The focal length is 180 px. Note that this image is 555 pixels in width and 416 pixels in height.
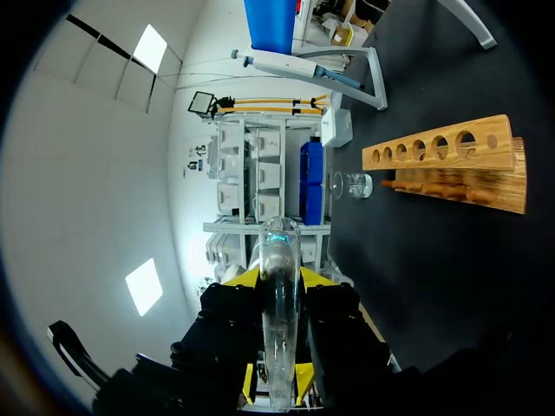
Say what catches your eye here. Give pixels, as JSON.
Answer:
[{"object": "wooden rack", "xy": [442, 156]}]

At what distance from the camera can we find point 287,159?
2.338 m

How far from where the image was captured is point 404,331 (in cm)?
20.5

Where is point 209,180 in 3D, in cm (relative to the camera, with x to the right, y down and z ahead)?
(-97.8, -29.4, 235.3)

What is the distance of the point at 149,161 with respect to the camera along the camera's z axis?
1.877 meters

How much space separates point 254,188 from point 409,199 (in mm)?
2107

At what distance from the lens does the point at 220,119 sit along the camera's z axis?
68.40 inches

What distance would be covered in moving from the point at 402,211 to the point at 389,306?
19.3 cm

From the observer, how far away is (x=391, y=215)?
1.022 ft

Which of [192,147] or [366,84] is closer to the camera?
[366,84]

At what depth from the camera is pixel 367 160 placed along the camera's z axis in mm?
252

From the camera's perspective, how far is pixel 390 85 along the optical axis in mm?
259

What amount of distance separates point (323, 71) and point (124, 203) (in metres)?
2.160

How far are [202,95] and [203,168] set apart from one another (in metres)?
1.083

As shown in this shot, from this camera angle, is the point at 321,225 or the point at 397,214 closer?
the point at 397,214

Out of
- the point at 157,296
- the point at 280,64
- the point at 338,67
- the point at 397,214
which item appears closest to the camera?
the point at 280,64

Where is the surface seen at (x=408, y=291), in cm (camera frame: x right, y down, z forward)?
(21.9, 15.3, 22.9)

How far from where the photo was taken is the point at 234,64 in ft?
6.920
